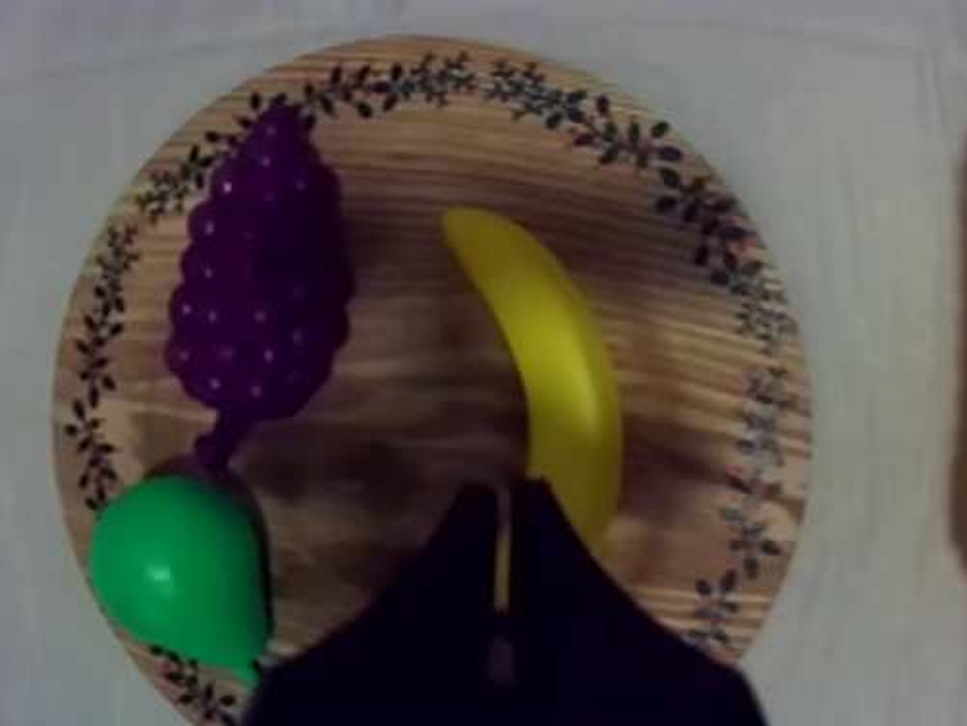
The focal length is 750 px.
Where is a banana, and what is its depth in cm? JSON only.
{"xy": [516, 273], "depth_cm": 24.0}
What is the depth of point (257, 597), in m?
0.257
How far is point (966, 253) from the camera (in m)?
0.266
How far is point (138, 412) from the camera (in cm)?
27.7
